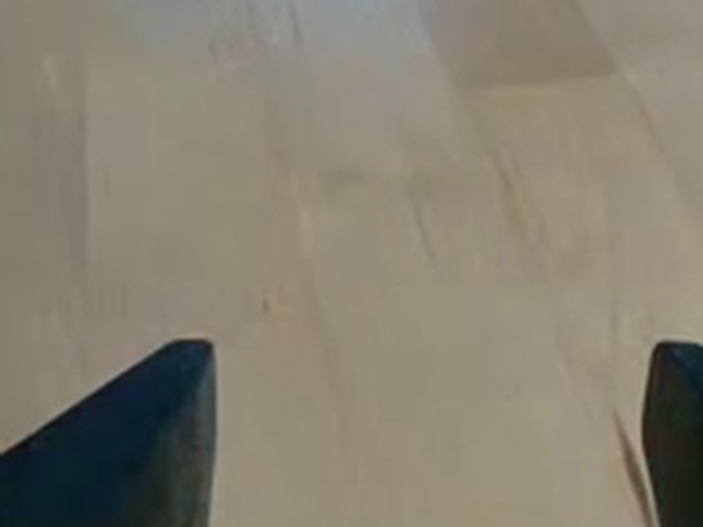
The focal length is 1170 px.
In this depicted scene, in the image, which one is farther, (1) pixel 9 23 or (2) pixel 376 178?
(1) pixel 9 23

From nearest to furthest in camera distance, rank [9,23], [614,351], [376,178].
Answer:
[614,351] < [376,178] < [9,23]

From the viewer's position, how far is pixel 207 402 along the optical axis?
0.097m

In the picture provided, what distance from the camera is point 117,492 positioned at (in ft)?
0.245

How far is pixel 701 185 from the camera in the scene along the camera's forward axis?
28.4cm

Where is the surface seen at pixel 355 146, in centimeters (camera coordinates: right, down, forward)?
(0.1, -2.9, 28.8)

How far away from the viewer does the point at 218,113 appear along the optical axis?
0.295 metres

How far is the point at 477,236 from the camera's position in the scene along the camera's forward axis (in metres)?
0.267

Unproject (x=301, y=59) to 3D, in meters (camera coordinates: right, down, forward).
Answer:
(-0.014, -0.055, 0.314)

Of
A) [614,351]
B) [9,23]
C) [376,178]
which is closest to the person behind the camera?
[614,351]

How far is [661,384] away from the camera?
103 mm

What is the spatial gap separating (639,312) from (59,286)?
0.124 m

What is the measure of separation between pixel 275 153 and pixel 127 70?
0.052 meters

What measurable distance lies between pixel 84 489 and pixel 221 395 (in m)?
0.155

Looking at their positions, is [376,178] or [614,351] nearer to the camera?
[614,351]

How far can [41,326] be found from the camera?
0.239 metres

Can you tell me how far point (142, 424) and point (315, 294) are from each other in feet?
0.540

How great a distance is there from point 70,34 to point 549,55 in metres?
0.132

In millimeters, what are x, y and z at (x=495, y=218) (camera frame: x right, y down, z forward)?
(33, -11, 271)

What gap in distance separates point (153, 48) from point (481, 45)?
0.296 feet

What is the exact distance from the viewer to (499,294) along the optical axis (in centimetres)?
25.3

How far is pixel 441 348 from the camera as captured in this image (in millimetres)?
241
